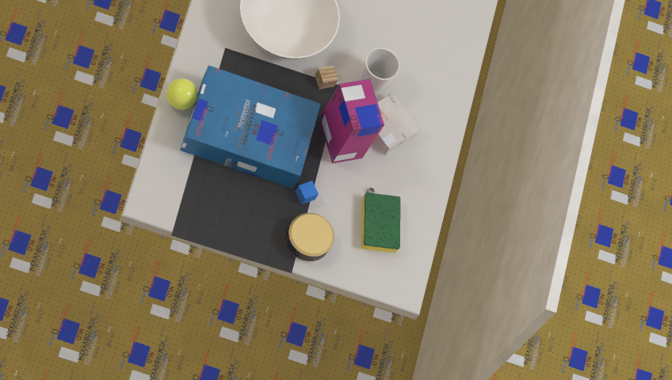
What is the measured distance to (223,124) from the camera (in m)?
4.00

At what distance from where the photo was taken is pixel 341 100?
398.0cm

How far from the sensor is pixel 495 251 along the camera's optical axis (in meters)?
4.40

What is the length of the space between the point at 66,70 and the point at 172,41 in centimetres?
25.7

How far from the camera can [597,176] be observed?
16.804ft

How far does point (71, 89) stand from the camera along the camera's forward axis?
4874mm

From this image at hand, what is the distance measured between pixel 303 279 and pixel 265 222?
0.411 ft

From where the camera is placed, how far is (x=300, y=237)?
3978mm

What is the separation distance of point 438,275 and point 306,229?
98.0 cm

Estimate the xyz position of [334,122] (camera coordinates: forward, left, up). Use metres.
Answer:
(4.037, 0.002, 0.125)

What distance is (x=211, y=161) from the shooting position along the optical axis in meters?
4.03

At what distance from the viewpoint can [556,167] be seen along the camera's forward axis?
4.12m

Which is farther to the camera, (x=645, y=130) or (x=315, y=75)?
(x=645, y=130)

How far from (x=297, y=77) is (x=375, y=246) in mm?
368

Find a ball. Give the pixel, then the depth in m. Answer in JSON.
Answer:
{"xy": [181, 93], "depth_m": 4.008}

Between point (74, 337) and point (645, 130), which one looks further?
point (645, 130)

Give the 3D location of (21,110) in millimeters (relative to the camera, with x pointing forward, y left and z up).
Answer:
(4824, 693, 175)

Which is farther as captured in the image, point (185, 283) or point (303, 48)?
point (185, 283)

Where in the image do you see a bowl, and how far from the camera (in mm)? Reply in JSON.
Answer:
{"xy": [291, 25], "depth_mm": 4175}
